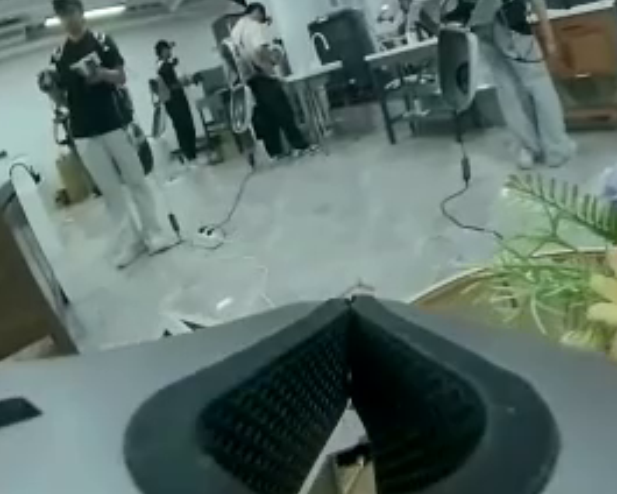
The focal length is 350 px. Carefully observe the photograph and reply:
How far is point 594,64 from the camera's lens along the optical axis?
136.2 centimetres

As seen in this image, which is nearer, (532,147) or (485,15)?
(485,15)

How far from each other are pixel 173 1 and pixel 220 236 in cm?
425.7

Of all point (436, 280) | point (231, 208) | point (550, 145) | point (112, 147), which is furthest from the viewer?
point (231, 208)

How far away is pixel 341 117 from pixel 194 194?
5.416ft

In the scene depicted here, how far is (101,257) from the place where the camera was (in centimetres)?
247.7

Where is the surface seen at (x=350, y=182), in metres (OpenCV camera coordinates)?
(0.272, -0.409, 2.276)

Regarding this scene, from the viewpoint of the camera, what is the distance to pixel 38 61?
4.067 metres

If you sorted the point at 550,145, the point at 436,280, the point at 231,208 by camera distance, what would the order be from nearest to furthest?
the point at 436,280
the point at 550,145
the point at 231,208

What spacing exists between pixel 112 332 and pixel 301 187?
1.462 m

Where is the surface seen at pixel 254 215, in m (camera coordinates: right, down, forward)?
(-0.342, -0.192, 2.274)

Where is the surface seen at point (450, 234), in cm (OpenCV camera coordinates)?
(57.7, -3.2, 140.0)

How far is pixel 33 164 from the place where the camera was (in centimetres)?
456.8

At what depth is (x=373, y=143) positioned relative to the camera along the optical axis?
9.624ft

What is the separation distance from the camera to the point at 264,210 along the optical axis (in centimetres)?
230.7

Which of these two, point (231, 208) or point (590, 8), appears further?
point (231, 208)

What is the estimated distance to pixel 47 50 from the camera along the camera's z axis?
4059mm

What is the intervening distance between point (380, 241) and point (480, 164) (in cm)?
87.3

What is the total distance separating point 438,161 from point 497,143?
0.422 meters

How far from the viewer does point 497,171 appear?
5.619 ft

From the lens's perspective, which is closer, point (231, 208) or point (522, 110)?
point (522, 110)

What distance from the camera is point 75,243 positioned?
9.755 ft

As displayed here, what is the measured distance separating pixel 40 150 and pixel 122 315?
177.42 inches
